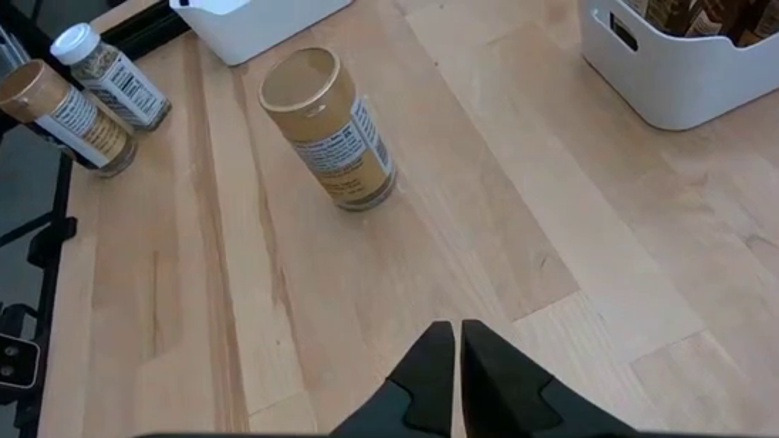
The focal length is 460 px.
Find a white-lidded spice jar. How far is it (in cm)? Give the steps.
Pixel: (105, 71)
Endpoints: (95, 95), (128, 58)
Size in pixels = √((128 - 95)² + (95 - 58)²) = 50 px
Physical size ≈ 5.1 cm
Depth = focal length · physical size / size in pixels = 460 · 5.1 / 50 = 46.9 cm
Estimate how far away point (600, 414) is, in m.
0.061
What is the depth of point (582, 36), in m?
0.353
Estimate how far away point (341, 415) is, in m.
0.290
